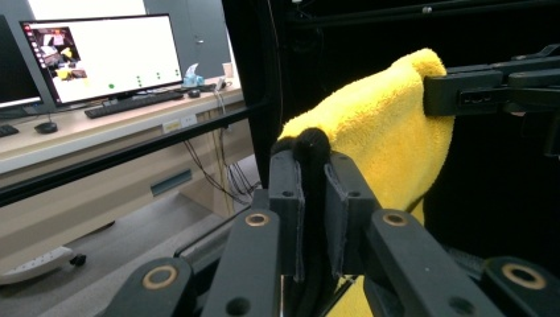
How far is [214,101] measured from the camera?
4.773 feet

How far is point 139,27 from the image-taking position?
1427 mm

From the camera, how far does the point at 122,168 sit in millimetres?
1232

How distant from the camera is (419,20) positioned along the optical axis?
94.2 cm

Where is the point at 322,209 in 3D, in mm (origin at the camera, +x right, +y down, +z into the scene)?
(14, 17, 95)

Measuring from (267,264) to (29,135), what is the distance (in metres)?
1.406

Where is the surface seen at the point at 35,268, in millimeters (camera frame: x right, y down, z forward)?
(-1175, 527, 1363)

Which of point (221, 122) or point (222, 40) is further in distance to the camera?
point (222, 40)

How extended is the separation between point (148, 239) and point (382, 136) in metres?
1.738

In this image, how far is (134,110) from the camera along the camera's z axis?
132.5cm

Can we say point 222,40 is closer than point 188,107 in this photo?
No

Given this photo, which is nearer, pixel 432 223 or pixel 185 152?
pixel 432 223

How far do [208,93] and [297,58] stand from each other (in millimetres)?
530

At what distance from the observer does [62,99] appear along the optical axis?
1311 mm

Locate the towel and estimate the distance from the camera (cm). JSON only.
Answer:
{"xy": [377, 132], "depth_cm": 16.3}

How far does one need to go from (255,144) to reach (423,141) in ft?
4.149

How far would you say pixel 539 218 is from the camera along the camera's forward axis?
0.966 meters

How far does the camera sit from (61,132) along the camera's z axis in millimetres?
1093
